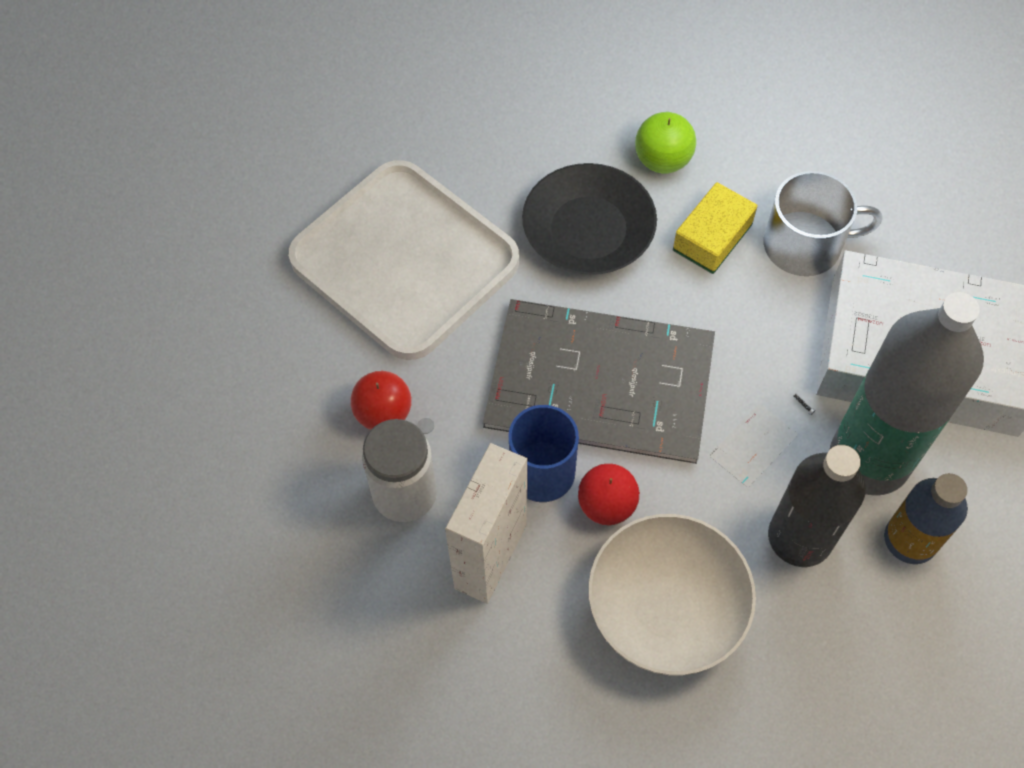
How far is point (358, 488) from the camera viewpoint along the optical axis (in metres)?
1.318

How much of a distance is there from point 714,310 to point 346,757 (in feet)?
2.064

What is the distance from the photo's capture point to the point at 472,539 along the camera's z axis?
1108 millimetres

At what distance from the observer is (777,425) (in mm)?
1347

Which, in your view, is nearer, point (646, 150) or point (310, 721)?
point (310, 721)

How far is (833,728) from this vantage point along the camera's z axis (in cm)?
119.9

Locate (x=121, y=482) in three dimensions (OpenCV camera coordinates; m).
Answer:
(-0.415, 0.105, 1.324)

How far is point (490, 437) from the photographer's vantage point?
134.5 cm

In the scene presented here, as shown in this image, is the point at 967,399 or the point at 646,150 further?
the point at 646,150

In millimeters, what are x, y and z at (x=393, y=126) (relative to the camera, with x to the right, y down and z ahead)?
(-147, -319, 1541)

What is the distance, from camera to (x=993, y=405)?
1.295 metres

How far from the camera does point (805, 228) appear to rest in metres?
1.461

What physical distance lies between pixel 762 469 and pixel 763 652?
19.8cm

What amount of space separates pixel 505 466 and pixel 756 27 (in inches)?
30.83

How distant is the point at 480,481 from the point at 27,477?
1.722 feet

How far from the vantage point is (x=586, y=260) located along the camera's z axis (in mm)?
1441

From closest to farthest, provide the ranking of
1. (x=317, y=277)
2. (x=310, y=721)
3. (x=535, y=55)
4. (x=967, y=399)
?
(x=310, y=721) → (x=967, y=399) → (x=317, y=277) → (x=535, y=55)
